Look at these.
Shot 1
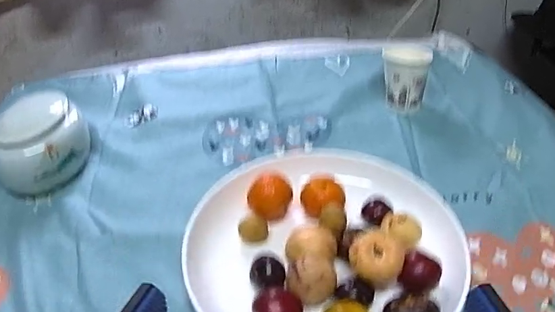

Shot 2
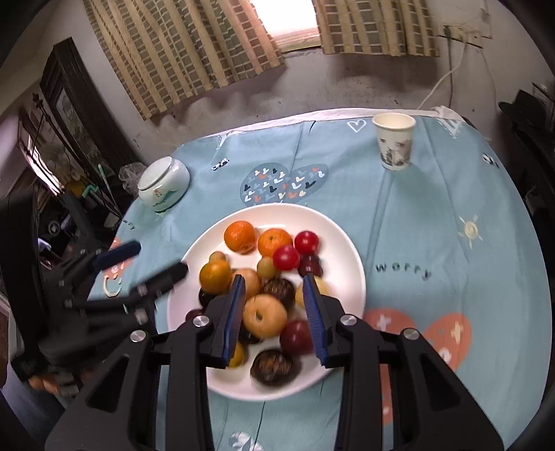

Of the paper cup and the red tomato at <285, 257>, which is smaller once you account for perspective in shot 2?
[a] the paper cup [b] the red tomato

[b] the red tomato

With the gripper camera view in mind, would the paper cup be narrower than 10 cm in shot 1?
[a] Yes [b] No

[a] Yes

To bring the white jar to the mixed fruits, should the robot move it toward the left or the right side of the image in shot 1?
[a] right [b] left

[a] right

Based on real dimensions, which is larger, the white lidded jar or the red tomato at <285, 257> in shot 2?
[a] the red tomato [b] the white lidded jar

[b] the white lidded jar

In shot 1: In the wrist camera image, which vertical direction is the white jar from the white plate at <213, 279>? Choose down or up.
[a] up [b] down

[a] up

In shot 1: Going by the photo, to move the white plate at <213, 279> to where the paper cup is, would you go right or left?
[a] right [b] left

[a] right

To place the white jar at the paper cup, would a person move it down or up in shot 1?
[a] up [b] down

[a] up

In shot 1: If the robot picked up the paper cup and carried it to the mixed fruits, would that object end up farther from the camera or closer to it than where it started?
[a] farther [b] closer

[b] closer

